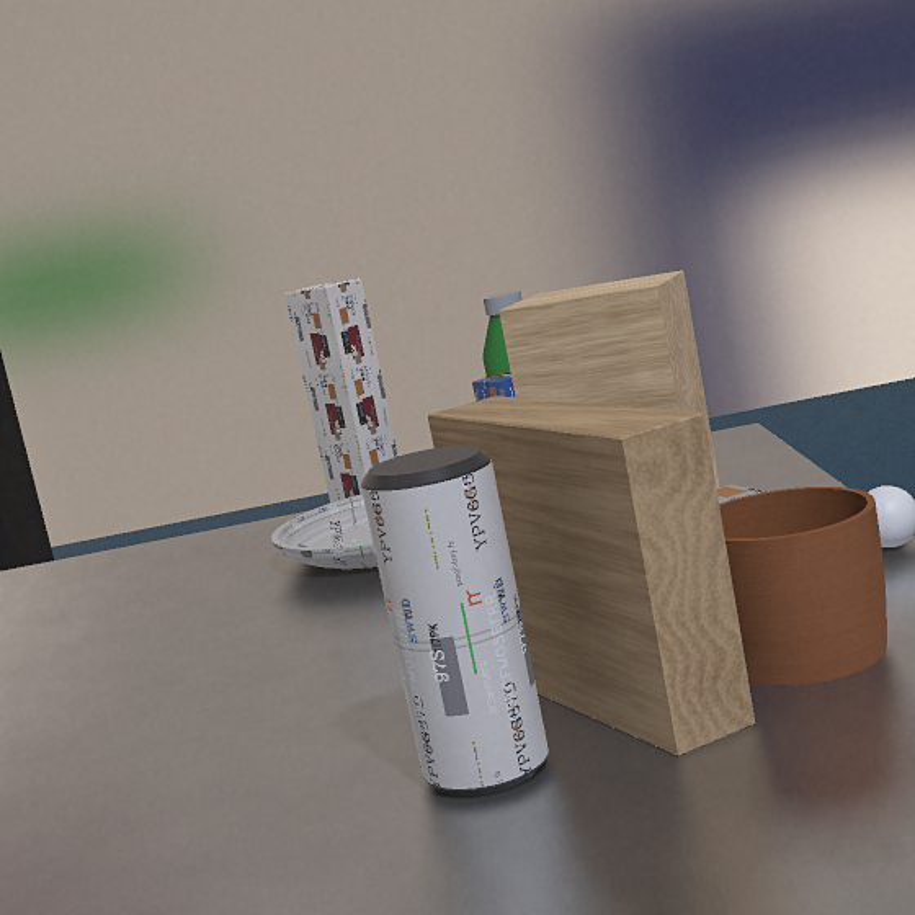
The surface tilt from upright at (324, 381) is 0°.
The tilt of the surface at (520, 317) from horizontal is 89°.
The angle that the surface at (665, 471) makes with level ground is 90°.
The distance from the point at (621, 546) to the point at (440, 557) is 7.4cm.
